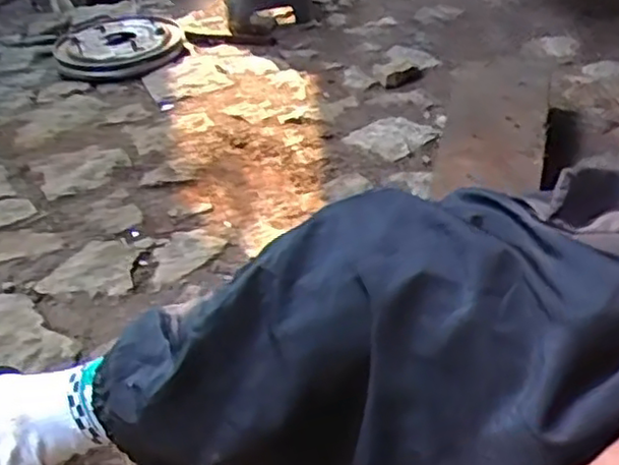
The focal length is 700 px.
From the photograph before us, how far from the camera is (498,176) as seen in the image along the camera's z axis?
1.02 meters

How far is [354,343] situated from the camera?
472 millimetres

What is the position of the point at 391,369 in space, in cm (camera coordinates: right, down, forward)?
(5.2, 8.7, 44.6)

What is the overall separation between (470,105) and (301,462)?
0.81 meters

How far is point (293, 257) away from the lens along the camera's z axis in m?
0.50

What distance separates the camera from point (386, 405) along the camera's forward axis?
45.6 cm

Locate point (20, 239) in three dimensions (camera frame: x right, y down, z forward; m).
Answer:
(-0.439, 0.011, 1.063)

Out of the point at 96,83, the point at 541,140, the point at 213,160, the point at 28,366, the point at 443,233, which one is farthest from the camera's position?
the point at 96,83

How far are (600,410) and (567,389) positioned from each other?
2.0cm

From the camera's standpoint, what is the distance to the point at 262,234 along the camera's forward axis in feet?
3.46

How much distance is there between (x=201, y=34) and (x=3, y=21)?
1.889 feet

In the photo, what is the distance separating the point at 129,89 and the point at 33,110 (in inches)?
7.48

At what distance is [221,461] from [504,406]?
25.5 cm

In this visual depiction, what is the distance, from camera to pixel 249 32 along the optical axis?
1634 mm

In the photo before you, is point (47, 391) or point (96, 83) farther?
point (96, 83)

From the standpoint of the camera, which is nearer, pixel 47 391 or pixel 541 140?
pixel 47 391

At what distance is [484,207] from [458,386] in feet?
0.39

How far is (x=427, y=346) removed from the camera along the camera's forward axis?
16.94 inches

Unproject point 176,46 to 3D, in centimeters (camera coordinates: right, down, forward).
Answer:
(-29.4, -41.1, 153.9)

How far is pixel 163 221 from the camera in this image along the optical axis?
108.7cm

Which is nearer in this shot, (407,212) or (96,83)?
(407,212)

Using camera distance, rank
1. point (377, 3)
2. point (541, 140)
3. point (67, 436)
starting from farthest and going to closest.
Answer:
point (377, 3), point (541, 140), point (67, 436)

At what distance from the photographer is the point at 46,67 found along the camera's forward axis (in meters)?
1.50
